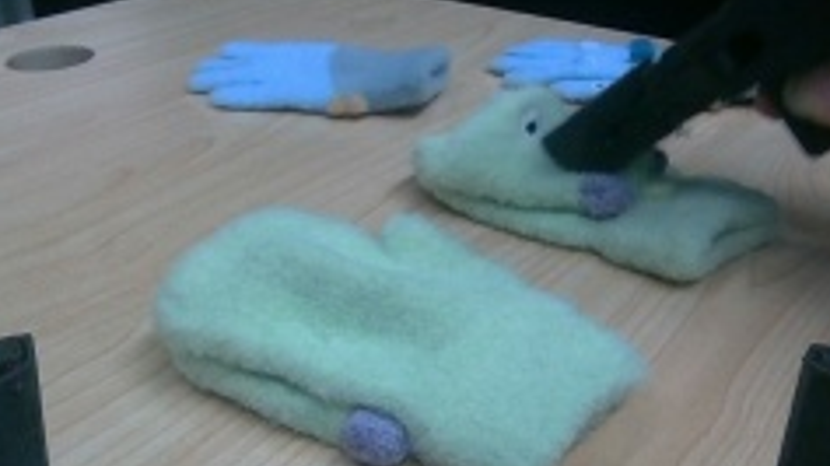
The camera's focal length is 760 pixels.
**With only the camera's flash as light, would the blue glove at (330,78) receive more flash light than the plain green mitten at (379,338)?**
No.

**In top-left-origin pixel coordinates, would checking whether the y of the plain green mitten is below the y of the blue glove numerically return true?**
No.

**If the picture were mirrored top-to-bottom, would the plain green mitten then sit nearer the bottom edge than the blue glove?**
No.

